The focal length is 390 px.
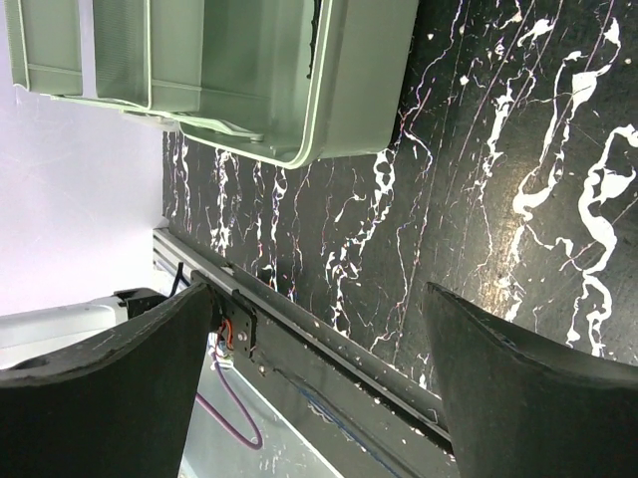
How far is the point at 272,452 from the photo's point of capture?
0.551m

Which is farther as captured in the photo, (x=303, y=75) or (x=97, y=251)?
(x=97, y=251)

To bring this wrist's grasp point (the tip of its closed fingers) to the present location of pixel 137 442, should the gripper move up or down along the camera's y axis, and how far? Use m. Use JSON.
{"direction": "down", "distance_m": 0.026}

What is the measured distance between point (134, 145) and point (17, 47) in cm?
40.2

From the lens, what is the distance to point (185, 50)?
0.315 metres

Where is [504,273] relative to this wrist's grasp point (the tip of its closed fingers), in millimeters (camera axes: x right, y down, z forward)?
(133, 2, 132)

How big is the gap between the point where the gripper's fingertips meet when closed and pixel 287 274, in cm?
33.6

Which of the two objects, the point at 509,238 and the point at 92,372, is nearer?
the point at 92,372

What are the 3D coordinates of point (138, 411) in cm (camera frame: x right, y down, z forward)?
(-4.2, 3.8, 8.7)

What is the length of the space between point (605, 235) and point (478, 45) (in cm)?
15.6

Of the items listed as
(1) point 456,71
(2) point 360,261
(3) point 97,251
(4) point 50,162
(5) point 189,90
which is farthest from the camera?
(3) point 97,251

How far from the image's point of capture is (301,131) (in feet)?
1.387

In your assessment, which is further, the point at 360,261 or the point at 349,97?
the point at 360,261

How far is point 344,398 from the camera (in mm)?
425

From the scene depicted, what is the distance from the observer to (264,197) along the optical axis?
0.499 metres

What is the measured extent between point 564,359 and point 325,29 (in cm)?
22.8

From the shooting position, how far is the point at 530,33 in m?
0.250

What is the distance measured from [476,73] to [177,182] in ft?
1.848

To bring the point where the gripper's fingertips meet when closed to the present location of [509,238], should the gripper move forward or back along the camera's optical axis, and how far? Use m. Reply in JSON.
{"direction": "forward", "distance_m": 0.126}

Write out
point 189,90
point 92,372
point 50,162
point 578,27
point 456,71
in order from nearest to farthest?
1. point 92,372
2. point 578,27
3. point 456,71
4. point 189,90
5. point 50,162

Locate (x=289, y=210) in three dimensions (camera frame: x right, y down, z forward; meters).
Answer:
(-0.040, -0.039, 0.464)

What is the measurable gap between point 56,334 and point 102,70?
1.005 feet

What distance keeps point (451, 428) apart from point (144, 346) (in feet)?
0.299

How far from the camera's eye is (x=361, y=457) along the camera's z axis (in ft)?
1.345

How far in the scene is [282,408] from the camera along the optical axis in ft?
1.685

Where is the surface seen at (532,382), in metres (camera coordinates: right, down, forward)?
(0.039, 0.026, 0.072)

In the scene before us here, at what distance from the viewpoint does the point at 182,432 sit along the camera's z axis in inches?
4.56
